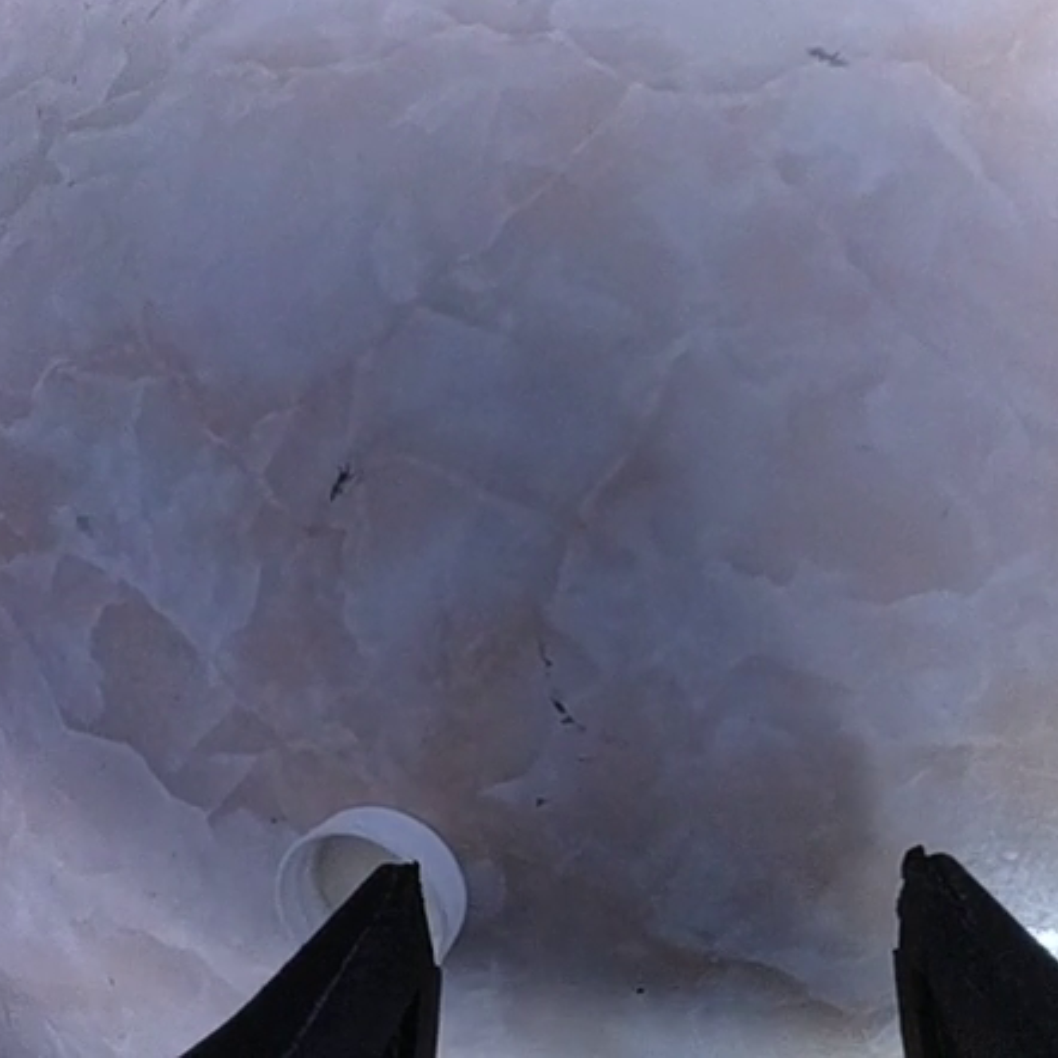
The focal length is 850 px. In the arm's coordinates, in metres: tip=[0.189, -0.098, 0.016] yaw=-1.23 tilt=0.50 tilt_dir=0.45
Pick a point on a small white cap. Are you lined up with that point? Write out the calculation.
Small white cap: pixel (338, 862)
Spot straight below the gripper: (669, 859)
Gap right in the image ~ -0.049 m
Gap up in the image ~ -0.005 m
Image right, in the arm's axes = (cos(yaw), sin(yaw)) = (cos(-1.23), sin(-1.23)) = (0.334, -0.942)
Image up, in the arm's axes = (-sin(yaw), cos(yaw)) = (0.942, 0.334)
Move = gap right * image right + gap up * image up = -0.049 * (0.334, -0.942) + (-0.005) * (0.942, 0.334) = (-0.021, 0.044) m
Target = tip + move = (0.189, -0.098) + (-0.021, 0.044) = (0.168, -0.054) m
Length of the move = sqrt((-0.021)**2 + 0.044**2) = 0.049 m
Lined up (within 0.02 m)? 0.049 >= 0.02, so no
